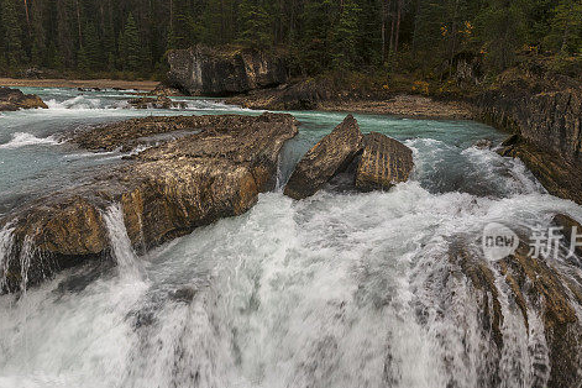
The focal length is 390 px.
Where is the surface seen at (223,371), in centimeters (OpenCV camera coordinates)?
(-127, 327, 676)

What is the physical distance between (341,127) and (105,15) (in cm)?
5720

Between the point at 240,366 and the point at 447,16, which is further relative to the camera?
the point at 447,16

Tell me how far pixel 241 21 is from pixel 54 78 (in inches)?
947

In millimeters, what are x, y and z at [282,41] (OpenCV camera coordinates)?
(-1244, -15963, 44388)

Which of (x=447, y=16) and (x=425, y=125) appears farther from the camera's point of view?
(x=447, y=16)

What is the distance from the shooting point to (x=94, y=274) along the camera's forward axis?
7657 millimetres

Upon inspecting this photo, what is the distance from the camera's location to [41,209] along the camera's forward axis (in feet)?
25.8

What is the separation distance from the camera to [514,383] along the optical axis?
19.2ft

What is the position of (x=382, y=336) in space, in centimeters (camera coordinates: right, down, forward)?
(152, 245, 653)

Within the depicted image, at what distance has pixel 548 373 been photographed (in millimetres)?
5858

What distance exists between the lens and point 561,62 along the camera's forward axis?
2489 centimetres

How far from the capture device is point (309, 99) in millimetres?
31216

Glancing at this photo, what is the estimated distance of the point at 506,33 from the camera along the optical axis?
29822 mm

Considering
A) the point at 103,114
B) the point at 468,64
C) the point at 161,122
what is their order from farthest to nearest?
1. the point at 468,64
2. the point at 103,114
3. the point at 161,122

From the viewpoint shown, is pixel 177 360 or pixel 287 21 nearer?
pixel 177 360

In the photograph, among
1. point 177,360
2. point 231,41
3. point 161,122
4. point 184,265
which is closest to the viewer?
point 177,360

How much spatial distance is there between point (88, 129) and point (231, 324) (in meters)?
13.2

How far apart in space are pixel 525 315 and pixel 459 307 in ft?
3.07

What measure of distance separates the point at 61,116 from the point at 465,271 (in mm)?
21851

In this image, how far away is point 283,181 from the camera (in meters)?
12.5

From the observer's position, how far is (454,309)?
260 inches

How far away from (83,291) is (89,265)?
560 mm
